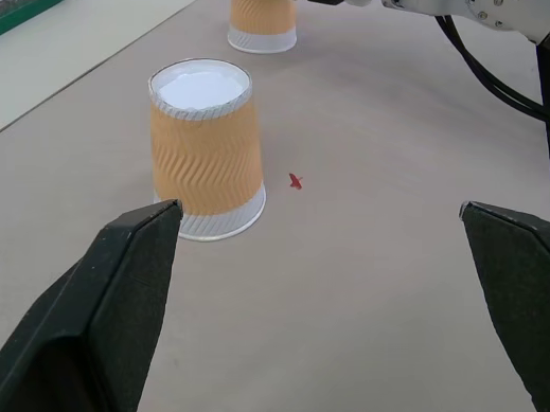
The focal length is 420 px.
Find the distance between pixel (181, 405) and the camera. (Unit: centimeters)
Looking through the camera, pixel (181, 405) is about 18.7 centimeters away.
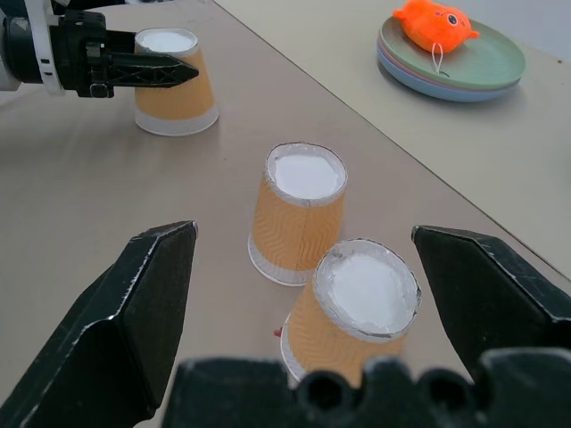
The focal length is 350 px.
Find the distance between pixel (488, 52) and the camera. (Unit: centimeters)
Looking through the camera, pixel (488, 52) is about 49.4 centimeters away.
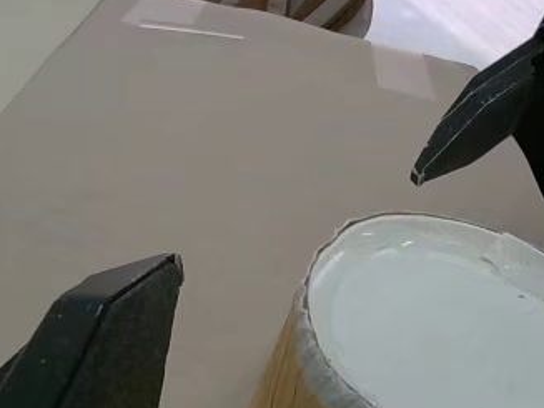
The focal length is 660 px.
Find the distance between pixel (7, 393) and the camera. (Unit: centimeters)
Looking through the camera, pixel (7, 393) is about 6.6 centimeters away.
